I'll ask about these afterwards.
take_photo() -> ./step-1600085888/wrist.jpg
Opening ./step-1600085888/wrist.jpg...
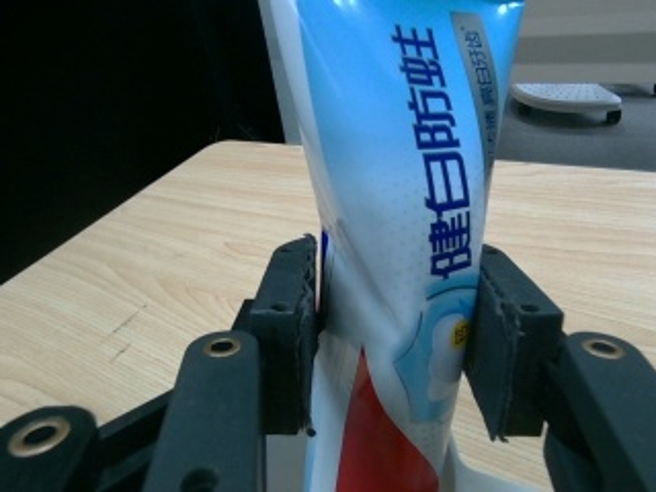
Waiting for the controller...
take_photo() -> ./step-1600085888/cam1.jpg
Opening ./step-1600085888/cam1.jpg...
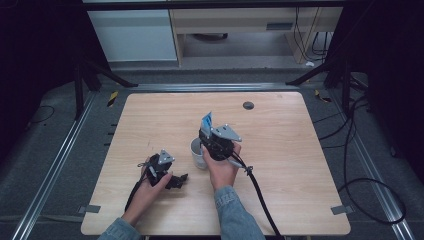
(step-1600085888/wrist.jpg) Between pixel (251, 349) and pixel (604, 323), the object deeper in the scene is pixel (604, 323).
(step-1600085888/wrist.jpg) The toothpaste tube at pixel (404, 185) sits 75 millimetres from the camera.
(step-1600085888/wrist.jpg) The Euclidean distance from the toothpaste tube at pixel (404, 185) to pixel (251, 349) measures 36 millimetres.
